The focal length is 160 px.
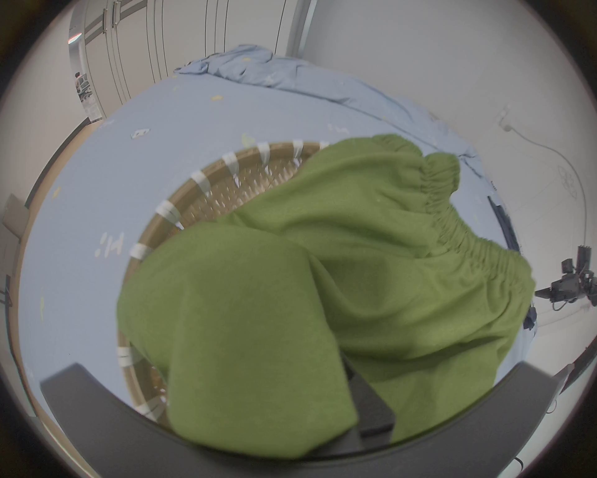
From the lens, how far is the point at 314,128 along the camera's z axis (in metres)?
0.275

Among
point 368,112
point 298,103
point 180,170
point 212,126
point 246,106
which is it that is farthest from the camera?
point 368,112

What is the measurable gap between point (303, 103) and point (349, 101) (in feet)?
0.535

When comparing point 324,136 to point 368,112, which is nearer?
point 324,136

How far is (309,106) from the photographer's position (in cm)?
32.7

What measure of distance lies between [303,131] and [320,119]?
3.48 inches

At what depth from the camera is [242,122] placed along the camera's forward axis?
24.5 centimetres

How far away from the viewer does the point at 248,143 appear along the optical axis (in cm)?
21.8

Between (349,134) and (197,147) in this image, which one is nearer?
(197,147)

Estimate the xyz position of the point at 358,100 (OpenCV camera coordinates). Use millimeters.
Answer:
(188, -431, 386)

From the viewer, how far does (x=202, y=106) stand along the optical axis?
258 mm

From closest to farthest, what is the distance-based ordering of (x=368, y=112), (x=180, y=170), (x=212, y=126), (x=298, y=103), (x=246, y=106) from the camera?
(x=180, y=170)
(x=212, y=126)
(x=246, y=106)
(x=298, y=103)
(x=368, y=112)

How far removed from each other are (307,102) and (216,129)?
0.262m

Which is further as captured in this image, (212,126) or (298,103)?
(298,103)

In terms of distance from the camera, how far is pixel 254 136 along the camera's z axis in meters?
0.229

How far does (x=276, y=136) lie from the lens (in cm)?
23.8

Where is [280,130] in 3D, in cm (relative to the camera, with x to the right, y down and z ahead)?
(-3.1, -19.2, 25.0)

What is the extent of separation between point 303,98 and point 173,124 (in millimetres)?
330

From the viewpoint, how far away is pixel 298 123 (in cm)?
27.3

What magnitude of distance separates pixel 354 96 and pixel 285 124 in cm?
32.5

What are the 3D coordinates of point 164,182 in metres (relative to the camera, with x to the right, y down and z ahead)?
(-0.171, -0.072, 0.162)

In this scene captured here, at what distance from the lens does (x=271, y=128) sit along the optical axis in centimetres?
24.7

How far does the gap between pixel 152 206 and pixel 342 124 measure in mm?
394
